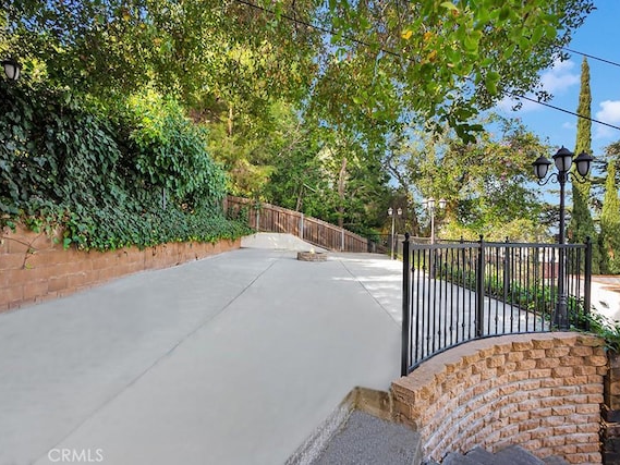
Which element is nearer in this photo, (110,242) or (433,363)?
(433,363)

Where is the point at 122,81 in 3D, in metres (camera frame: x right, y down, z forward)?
(-2.40, -1.95, 3.94)

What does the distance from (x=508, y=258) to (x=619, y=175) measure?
15461 mm

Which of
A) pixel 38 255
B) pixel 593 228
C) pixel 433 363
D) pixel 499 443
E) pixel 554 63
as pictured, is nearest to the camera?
pixel 433 363

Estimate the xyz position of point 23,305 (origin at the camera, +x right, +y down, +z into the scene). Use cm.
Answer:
(-286, 73, 310)

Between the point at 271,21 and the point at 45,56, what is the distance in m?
2.76

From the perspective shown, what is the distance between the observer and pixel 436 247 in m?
2.27

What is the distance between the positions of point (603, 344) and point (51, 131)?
21.0 feet

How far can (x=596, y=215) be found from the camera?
560 inches

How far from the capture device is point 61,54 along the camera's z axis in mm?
3630

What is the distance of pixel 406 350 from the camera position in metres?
1.89

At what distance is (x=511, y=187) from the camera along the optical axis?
11671mm

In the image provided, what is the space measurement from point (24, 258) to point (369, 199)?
13.5m

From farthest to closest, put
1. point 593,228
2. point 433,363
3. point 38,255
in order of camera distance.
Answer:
1. point 593,228
2. point 38,255
3. point 433,363

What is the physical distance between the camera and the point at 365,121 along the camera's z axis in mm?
3367

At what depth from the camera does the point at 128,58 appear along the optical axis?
397cm

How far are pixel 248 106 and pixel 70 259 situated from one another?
10.9 ft

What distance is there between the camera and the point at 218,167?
26.8 feet

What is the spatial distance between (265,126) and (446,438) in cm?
461

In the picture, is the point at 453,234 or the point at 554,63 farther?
the point at 453,234

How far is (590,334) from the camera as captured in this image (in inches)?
112

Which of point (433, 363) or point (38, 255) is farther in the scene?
point (38, 255)

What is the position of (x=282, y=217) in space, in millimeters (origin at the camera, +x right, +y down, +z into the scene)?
(-1130, -653, 12796)
